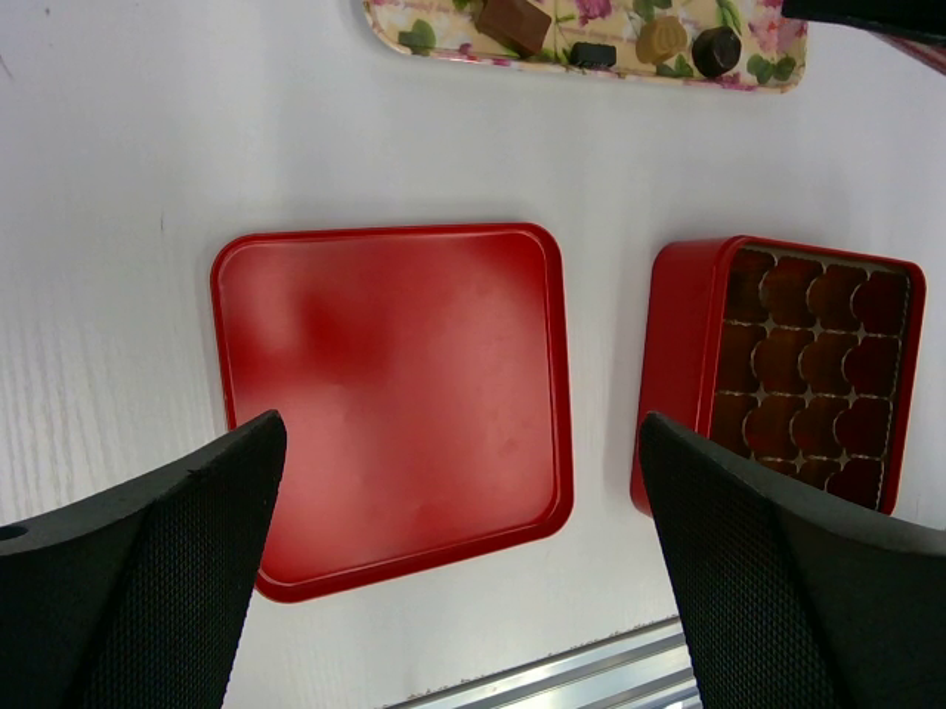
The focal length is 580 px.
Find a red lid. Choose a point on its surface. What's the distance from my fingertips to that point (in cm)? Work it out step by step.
Where the fingertips would meet: pixel (461, 429), depth ≈ 14.9 cm
Red lid: pixel (405, 347), depth ≈ 31.0 cm
Forward = object depth - fingertip depth = 31.0 - 14.9 = 16.1 cm
Right of the fingertips ≈ -3.3 cm
Down from the fingertips ≈ -2.4 cm
Distance = sqrt(forward^2 + right^2 + down^2) = sqrt(16.1^2 + (-3.3)^2 + (-2.4)^2) = 16.6 cm
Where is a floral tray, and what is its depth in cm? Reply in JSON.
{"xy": [429, 28], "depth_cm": 29.5}
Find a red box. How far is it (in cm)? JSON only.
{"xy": [779, 350], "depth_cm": 35.4}
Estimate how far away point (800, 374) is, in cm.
36.3
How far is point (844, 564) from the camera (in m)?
0.070
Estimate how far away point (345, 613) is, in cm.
31.5
